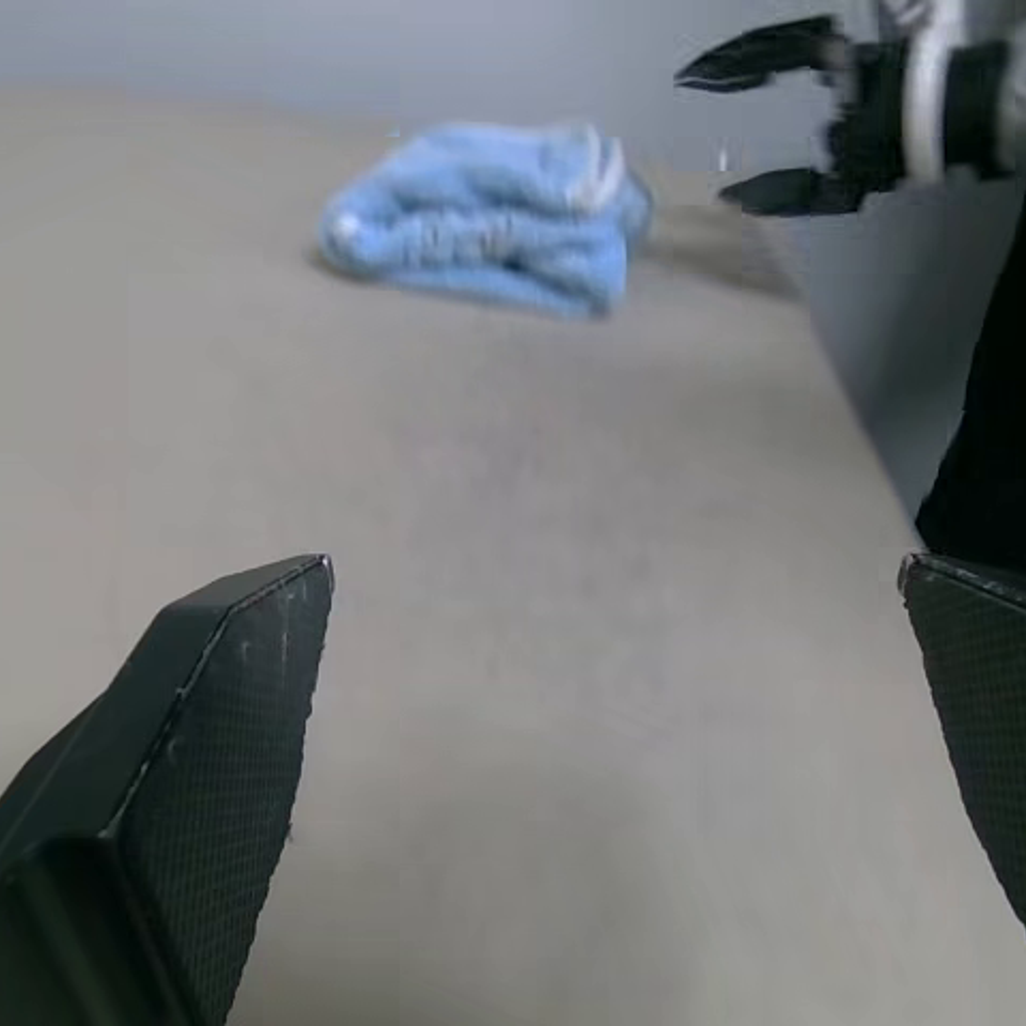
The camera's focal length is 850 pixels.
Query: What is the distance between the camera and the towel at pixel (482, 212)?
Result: 406 mm
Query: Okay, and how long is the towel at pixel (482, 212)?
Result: 146 mm
